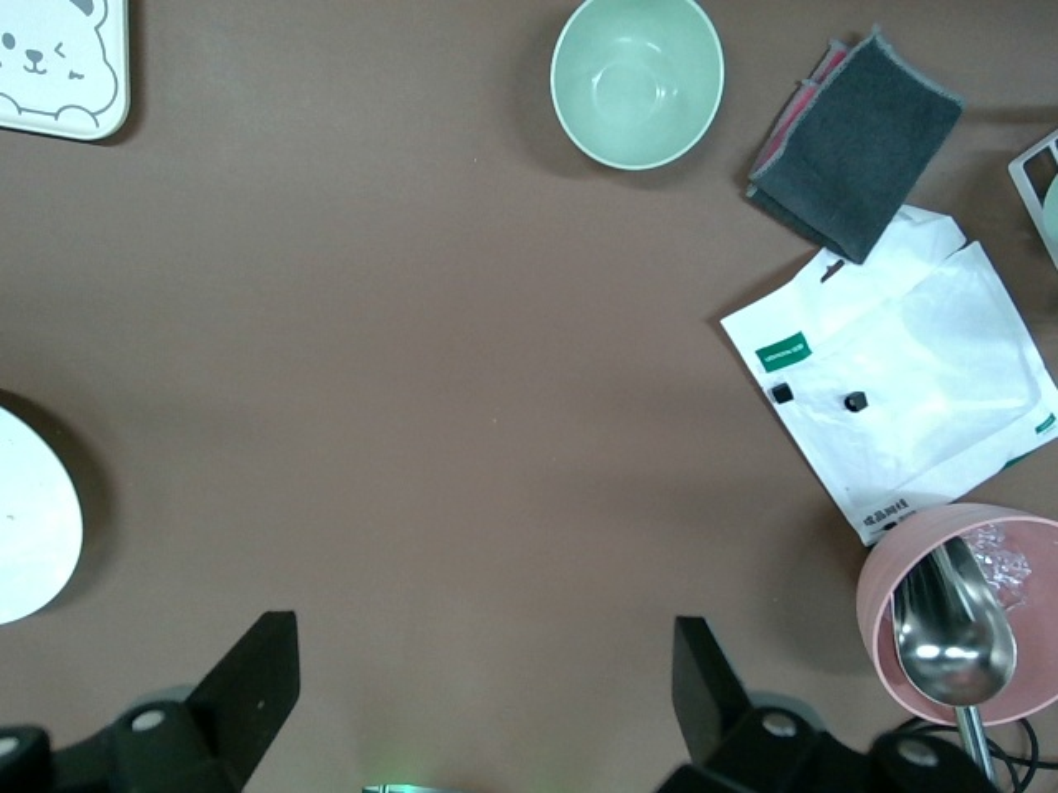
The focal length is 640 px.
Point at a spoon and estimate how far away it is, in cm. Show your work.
Location: (956, 648)
Edges: (918, 690), (1012, 637)
Apparent size = sqrt((1012 - 918)^2 + (690 - 637)^2) = 108 px
Physical size: about 9.0 cm
Distance = focal length * physical size / apparent size = 640 * 9.0 / 108 = 53.3 cm
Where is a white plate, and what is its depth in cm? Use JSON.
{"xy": [42, 532], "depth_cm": 56.4}
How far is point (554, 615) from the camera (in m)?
0.607
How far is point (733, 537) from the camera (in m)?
0.590
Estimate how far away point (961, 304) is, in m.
0.532
